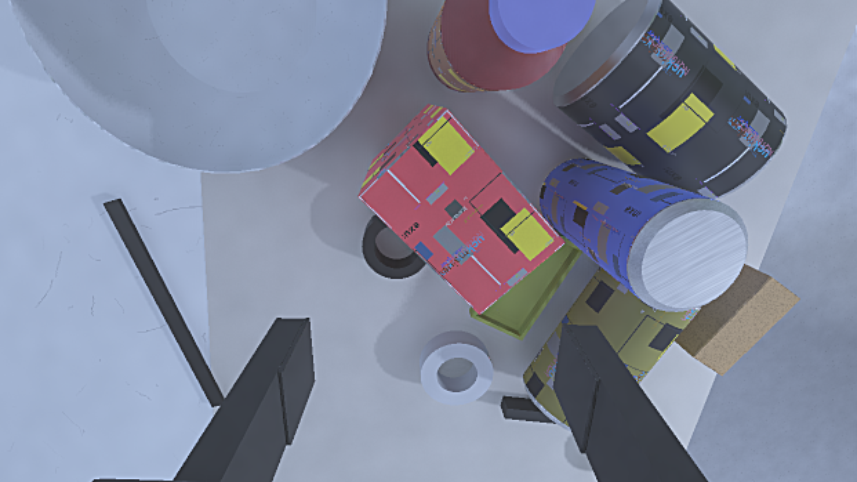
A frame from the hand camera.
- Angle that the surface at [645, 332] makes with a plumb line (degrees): 79
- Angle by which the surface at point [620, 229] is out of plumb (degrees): 0
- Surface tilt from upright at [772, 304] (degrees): 90
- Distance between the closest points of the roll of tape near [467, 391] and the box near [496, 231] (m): 0.077
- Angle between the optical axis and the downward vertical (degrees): 19
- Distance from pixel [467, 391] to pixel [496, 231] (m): 0.192
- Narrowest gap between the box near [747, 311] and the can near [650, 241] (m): 0.097
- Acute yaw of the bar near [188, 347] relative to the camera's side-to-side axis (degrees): 75
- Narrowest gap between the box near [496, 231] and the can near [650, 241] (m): 0.024
